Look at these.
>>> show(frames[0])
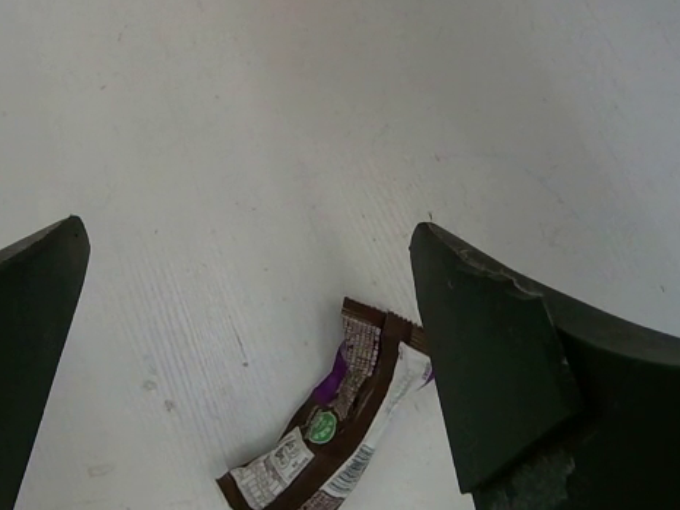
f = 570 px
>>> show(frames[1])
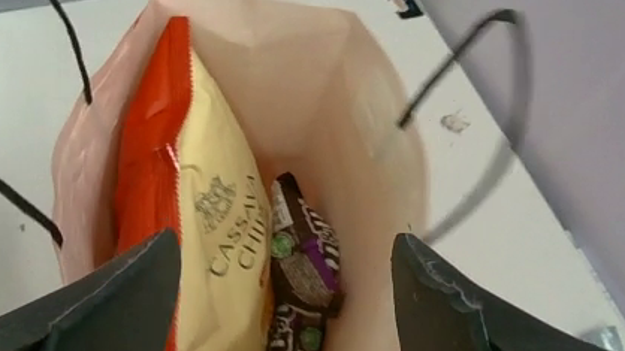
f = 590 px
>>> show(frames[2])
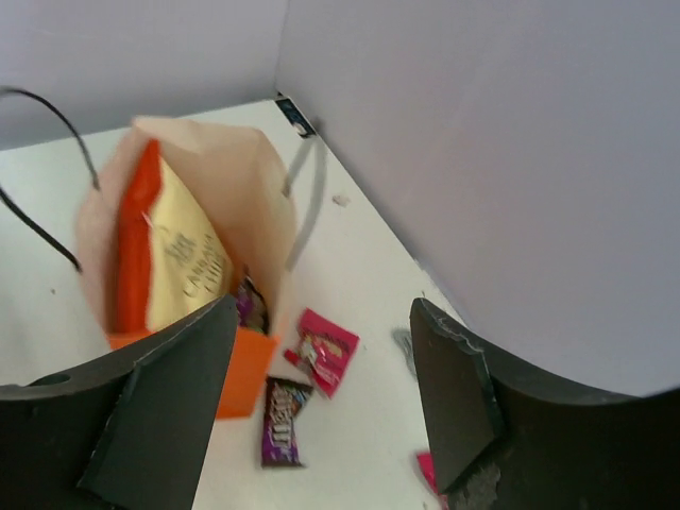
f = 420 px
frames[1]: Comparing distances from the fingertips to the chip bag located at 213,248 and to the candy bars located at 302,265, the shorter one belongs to the chip bag.
